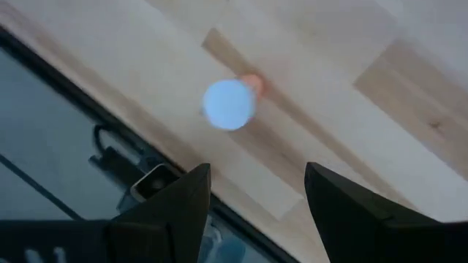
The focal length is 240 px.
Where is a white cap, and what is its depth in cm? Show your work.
Pixel: (229, 96)
Edge pixels: (203, 104), (254, 104)
Size in pixels = 254 - 203 = 51 px
Real size: about 2.7 cm
Distance from the camera = focal length * real size / size in pixels = 240 * 2.7 / 51 = 12.7 cm
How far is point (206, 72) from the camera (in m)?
0.18
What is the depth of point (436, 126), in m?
0.15
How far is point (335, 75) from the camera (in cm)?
15.8
